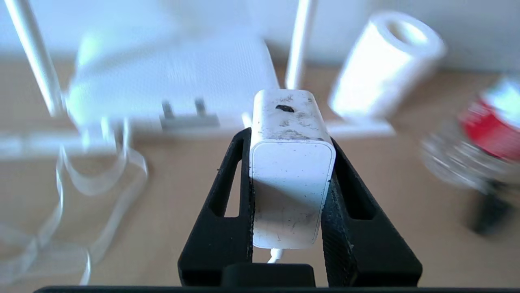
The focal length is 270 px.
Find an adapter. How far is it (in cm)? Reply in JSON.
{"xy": [290, 179], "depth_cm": 9.8}
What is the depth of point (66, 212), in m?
0.226
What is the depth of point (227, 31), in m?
0.320
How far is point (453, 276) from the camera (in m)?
0.241
